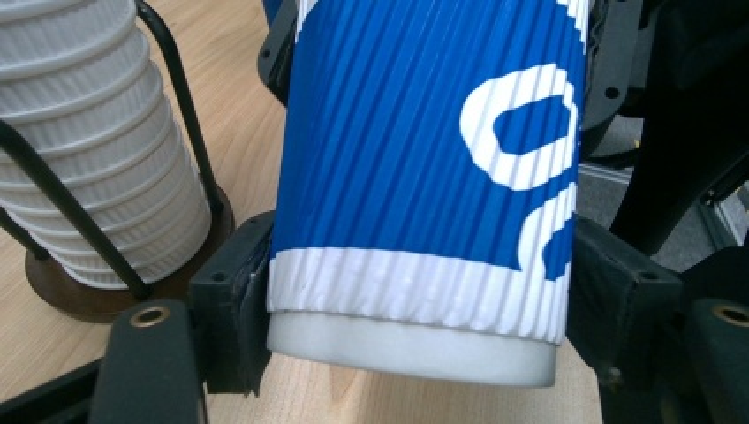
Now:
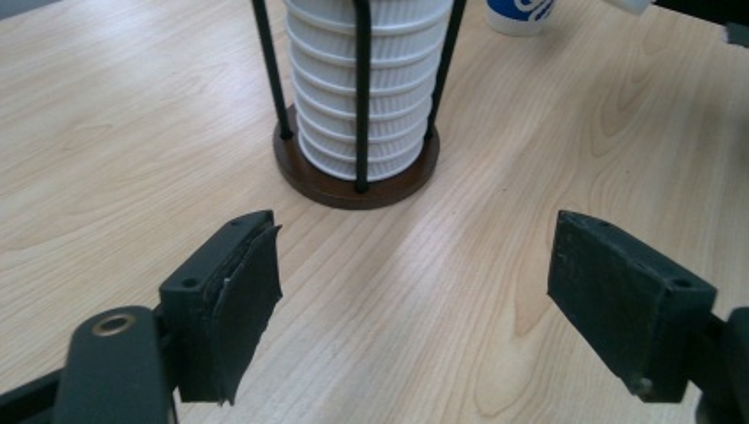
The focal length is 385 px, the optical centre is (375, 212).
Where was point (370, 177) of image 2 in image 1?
[150, 279]
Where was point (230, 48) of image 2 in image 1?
out of view
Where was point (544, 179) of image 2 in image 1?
hidden
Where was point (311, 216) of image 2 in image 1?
[92, 341]
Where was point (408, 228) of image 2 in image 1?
hidden
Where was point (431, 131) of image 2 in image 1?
[220, 201]
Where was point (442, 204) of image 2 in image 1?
hidden
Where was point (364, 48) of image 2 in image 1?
[44, 176]
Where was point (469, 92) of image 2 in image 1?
[265, 144]
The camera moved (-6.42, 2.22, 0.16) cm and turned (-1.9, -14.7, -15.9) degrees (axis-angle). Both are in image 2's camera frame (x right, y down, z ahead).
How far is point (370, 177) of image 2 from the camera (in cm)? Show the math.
Match in image 1: (150, 279)
Lens distortion: small
With the camera's turn undone = (150, 279) rotated by (1.9, 14.7, 15.9) degrees = (260, 215)
Disparity in x = 260 - 370 = -110 px
Pixels from centre = 260 - 375 = -115 px
Depth = (focal length * move right - pixels from centre * move ahead) / disparity = (385 * (-6.42) - (-115) * 0.16) / (-110) = (-2471.7 - (-18.4)) / (-110) = -2453.3 / (-110) = 22.3 cm
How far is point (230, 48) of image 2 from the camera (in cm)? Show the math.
Match in image 1: out of view, so can't triangulate
Depth ≈ 32.1 cm
